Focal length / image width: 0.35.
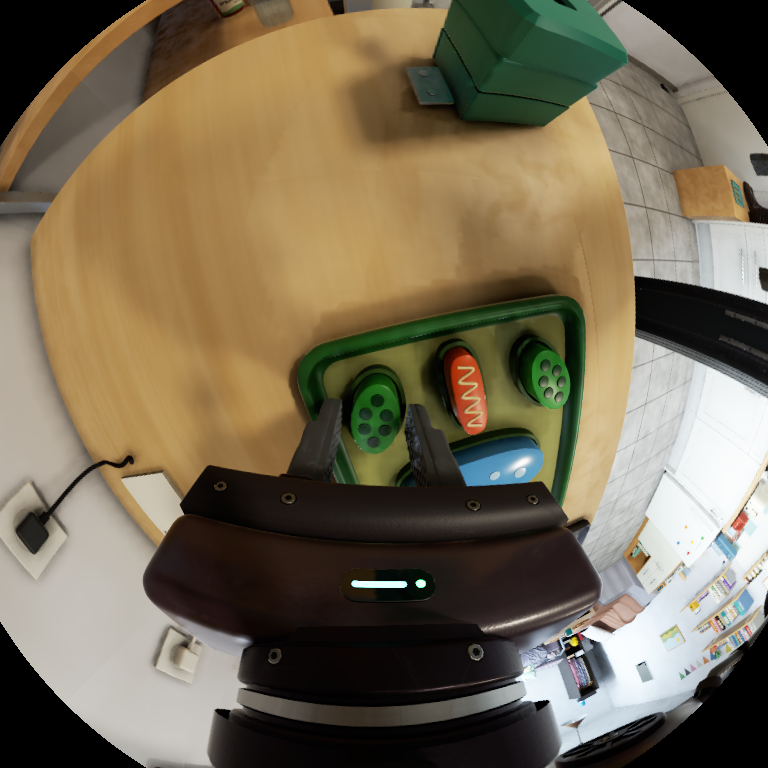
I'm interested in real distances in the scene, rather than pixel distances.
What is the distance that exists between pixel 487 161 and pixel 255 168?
0.152 m

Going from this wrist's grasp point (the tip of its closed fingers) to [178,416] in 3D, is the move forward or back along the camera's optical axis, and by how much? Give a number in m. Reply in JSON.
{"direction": "forward", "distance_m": 0.024}

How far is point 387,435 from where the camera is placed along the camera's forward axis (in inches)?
6.29

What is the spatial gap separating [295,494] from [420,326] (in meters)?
0.112

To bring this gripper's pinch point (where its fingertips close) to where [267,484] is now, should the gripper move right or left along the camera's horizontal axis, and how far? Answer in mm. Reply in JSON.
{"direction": "left", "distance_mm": 27}

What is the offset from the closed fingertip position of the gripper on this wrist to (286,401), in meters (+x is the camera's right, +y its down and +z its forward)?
(-0.063, -0.007, 0.022)

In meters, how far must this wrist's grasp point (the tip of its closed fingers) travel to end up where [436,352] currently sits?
0.055

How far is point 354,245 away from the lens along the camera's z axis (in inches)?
5.86

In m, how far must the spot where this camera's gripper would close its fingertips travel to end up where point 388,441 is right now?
0.018

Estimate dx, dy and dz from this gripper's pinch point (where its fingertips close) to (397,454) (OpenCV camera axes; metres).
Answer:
(0.016, 0.032, 0.031)

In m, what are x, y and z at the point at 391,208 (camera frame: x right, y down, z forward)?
(0.005, -0.106, 0.141)

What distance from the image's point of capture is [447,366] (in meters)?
0.154

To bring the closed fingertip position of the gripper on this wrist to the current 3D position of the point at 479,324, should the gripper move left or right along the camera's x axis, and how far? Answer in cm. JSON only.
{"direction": "right", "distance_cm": 6.5}

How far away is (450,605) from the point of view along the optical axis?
40mm

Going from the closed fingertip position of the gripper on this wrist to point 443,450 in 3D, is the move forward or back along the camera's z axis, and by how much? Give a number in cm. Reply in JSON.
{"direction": "back", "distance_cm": 4.7}

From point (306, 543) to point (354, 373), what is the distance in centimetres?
12.6

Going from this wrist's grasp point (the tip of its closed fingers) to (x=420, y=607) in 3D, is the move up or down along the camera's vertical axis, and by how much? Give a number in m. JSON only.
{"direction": "down", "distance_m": 0.023}

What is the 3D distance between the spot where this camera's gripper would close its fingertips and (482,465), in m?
0.083

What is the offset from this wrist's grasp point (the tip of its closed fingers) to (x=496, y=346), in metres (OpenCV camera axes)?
(0.080, -0.044, 0.004)

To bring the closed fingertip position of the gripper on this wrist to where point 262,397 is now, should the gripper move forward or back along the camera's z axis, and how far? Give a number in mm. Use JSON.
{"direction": "forward", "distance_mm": 20}
